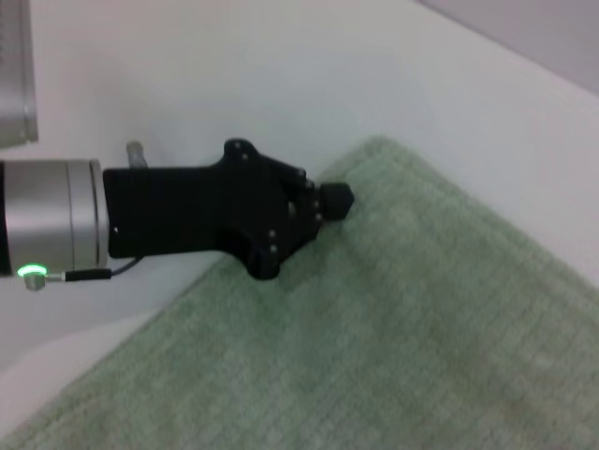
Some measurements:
**Compare the spot at (x=213, y=64) with the spot at (x=25, y=412): which one is closer to the camera?**
the spot at (x=25, y=412)

**Seen from the camera, which is farther off, the spot at (x=148, y=304) or the spot at (x=469, y=43)?**
the spot at (x=469, y=43)

**Depth of the spot at (x=504, y=196) from the viewer?**
353 mm

**distance from camera to the spot at (x=191, y=232)?**
281 mm

**Depth reading at the spot at (x=223, y=28)?**
482 mm

**Could you work out the distance between the spot at (x=213, y=64) and the spot at (x=223, y=28)?**
42 mm

